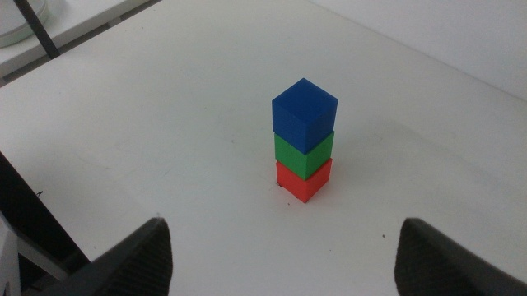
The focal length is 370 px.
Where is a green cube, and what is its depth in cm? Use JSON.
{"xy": [300, 163], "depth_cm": 42.3}
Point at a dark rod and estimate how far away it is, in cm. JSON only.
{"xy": [50, 45], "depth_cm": 67.4}
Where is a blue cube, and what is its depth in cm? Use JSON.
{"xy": [305, 106], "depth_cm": 38.1}
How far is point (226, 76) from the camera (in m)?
0.636
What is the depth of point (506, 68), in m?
0.570
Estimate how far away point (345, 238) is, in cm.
45.1
